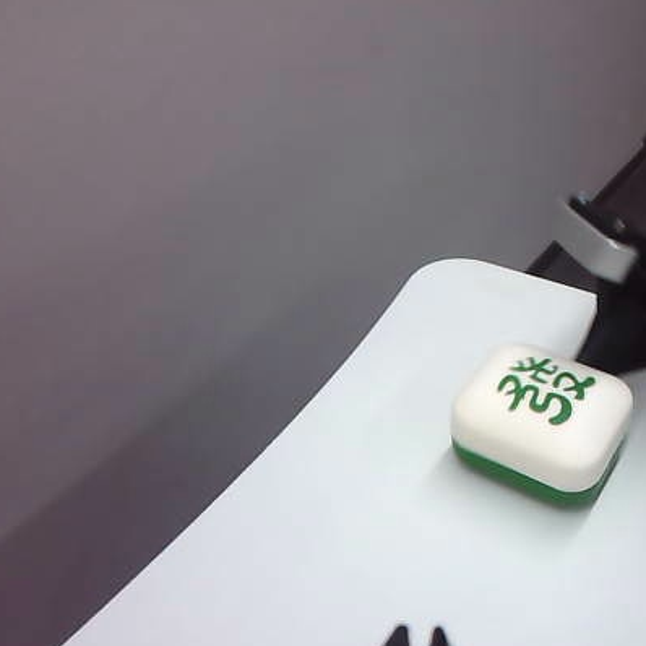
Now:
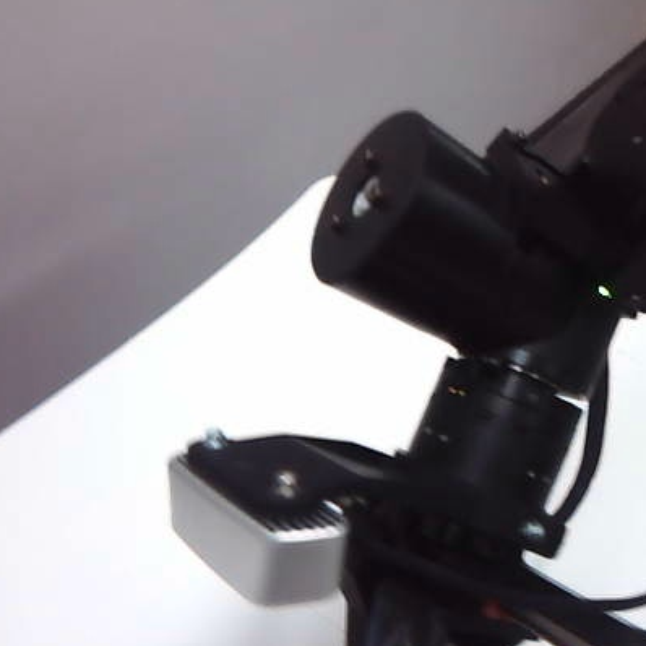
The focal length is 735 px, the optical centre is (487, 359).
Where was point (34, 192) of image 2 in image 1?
[167, 319]
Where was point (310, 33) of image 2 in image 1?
[391, 134]
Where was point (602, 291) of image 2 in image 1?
moved
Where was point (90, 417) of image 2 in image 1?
[234, 527]
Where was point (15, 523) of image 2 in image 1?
[179, 635]
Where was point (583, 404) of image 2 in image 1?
moved
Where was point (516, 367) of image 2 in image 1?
moved
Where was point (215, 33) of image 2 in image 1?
[307, 151]
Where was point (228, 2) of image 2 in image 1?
[315, 121]
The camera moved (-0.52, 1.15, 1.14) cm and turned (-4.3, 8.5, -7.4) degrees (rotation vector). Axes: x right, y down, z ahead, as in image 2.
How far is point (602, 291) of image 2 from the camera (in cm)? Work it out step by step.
Match in image 1: it moved, so can't triangulate
Estimated depth ≈ 25.5 cm
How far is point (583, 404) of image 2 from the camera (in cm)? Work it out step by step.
Match in image 1: it moved, so can't triangulate
Estimated depth ≈ 28.1 cm
